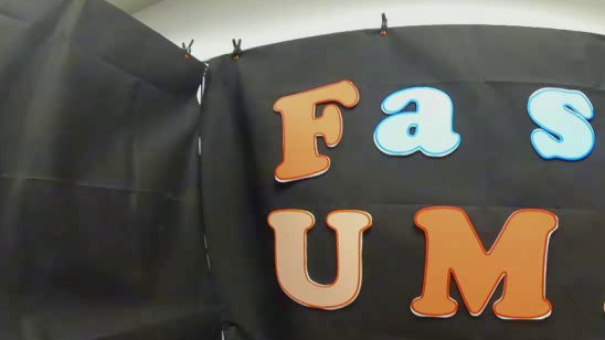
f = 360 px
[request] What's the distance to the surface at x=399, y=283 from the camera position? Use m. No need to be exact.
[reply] Around 0.82 meters.
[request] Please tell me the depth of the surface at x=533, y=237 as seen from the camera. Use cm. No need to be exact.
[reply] Around 70 centimeters.
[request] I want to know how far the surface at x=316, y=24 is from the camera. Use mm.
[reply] Around 1201 millimeters.
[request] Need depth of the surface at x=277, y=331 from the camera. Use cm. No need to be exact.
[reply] Around 100 centimeters.
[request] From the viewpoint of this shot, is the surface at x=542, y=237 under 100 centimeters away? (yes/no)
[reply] Yes.
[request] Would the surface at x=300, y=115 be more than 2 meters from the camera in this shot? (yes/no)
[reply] No.
